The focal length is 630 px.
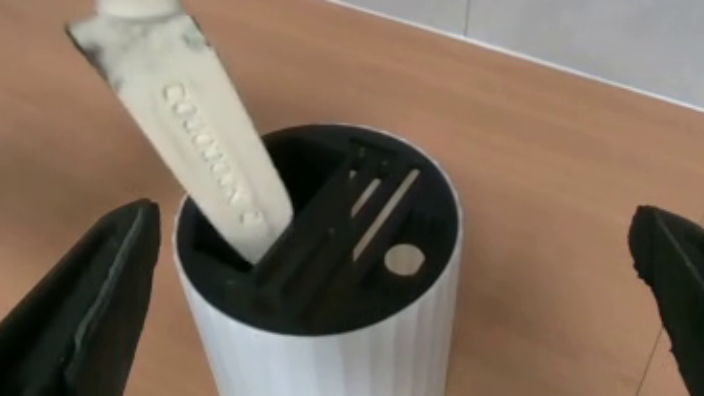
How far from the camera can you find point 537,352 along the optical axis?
488mm

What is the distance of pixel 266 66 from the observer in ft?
2.63

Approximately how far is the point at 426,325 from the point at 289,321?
6.9 centimetres

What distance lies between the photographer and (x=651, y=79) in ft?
2.32

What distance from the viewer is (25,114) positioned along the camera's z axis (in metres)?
0.77

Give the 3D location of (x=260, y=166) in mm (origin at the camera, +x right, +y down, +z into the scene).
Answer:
(-40, -14, 280)

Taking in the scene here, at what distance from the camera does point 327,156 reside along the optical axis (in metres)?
0.34

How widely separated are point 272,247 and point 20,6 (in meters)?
0.87

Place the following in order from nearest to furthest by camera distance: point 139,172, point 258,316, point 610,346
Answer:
1. point 258,316
2. point 610,346
3. point 139,172

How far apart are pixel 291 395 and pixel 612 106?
527mm

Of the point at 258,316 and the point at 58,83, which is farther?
the point at 58,83

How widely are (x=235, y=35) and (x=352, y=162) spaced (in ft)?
1.86

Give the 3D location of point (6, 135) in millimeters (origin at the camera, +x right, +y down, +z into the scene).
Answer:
(-406, -73, 741)

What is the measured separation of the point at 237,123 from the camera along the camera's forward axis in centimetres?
26.4

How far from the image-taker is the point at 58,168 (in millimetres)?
690

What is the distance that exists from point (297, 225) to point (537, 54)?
55.9 cm

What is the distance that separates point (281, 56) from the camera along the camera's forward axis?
0.81 metres

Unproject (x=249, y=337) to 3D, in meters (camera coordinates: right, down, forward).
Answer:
(-0.047, 0.063, 0.281)

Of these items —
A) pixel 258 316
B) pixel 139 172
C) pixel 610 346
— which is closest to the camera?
pixel 258 316

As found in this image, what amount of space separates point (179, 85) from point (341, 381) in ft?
0.51

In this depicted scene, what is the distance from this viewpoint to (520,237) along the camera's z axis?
57.3 cm

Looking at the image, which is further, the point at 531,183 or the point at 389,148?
the point at 531,183

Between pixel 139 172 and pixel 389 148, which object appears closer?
pixel 389 148
